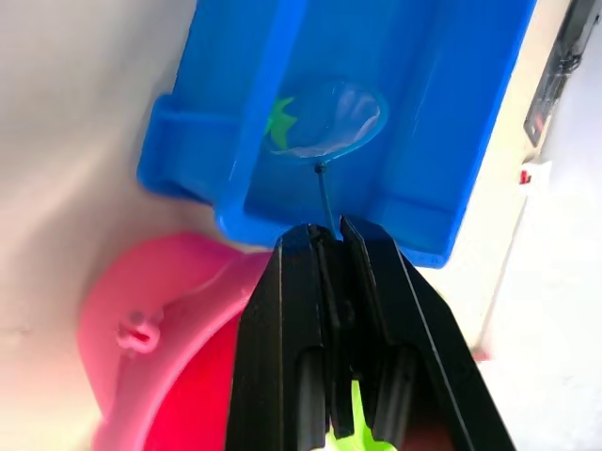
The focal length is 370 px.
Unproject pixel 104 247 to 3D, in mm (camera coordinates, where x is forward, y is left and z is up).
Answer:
(152, 82, -11)

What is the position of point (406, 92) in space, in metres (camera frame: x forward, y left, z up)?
(0.250, -0.072, 0.089)

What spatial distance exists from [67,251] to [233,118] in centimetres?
8.7

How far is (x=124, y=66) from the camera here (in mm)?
140

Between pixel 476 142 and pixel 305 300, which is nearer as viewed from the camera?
pixel 305 300

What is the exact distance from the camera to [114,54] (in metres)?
0.14

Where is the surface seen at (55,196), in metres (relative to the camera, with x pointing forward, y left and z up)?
(0.136, 0.092, 0.010)

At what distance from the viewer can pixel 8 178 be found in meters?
0.13

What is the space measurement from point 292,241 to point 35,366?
138 mm

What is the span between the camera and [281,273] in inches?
2.62

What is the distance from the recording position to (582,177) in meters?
0.55

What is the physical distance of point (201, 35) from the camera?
0.498 feet

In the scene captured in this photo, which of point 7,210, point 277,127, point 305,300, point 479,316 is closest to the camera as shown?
point 305,300

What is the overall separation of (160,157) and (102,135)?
24 mm

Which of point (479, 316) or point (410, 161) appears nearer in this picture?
point (410, 161)

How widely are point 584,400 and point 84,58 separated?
2.584 feet

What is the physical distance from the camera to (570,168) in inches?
21.87

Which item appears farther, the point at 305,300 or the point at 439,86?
the point at 439,86

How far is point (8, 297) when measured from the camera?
134 millimetres

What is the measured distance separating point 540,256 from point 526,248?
2.5cm

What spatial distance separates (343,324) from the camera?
62mm

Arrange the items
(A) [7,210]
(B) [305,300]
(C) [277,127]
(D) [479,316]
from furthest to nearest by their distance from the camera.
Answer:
1. (D) [479,316]
2. (C) [277,127]
3. (A) [7,210]
4. (B) [305,300]

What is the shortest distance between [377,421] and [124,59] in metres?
0.15
